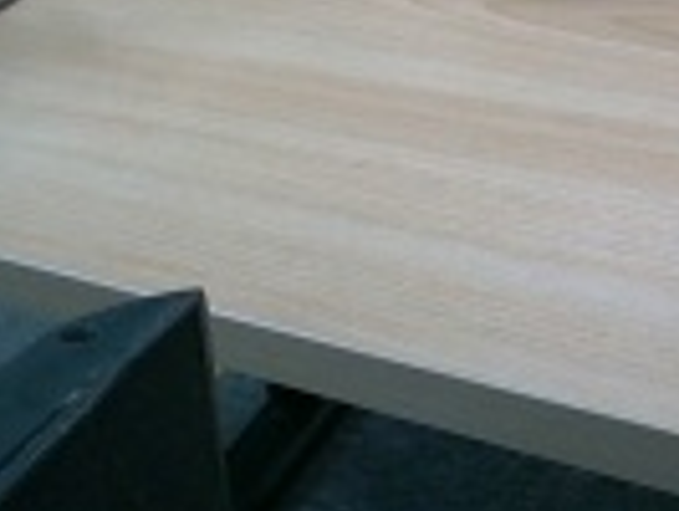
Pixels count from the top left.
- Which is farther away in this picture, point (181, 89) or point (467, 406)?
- Point (181, 89)
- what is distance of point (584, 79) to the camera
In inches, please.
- 11.2 inches
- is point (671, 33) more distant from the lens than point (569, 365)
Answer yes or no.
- Yes
